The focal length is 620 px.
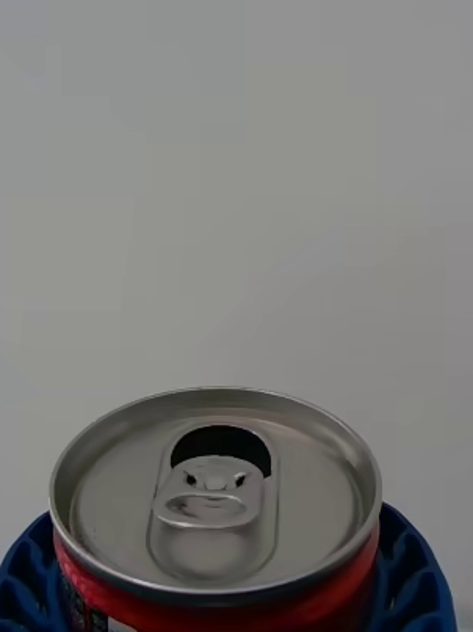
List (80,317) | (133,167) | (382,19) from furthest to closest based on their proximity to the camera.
(80,317)
(133,167)
(382,19)

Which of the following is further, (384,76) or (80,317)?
(80,317)

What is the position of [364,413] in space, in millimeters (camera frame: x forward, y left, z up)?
(270, -55, -42)

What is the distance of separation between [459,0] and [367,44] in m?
0.034

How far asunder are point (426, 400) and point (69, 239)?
0.690ft

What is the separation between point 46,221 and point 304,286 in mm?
168

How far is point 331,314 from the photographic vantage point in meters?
0.265

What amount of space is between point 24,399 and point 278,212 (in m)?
0.242

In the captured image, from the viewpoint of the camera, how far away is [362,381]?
266mm

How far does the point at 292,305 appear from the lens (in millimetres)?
273

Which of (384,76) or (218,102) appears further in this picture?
(218,102)

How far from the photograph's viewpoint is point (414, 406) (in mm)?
259

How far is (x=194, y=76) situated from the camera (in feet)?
0.874

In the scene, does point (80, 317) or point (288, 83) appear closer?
point (288, 83)

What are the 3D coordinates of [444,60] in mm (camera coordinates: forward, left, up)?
(219, -75, 92)

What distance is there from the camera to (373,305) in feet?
0.832

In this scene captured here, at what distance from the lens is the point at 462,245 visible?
0.769ft

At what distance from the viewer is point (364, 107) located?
0.234m

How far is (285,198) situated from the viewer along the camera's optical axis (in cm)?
26.0

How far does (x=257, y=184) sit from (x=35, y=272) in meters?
0.171

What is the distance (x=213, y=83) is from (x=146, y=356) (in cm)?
14.8

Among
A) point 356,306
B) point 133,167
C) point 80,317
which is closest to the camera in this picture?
point 356,306

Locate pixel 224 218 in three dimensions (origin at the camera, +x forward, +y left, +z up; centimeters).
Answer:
(28.0, 0.5, 4.5)
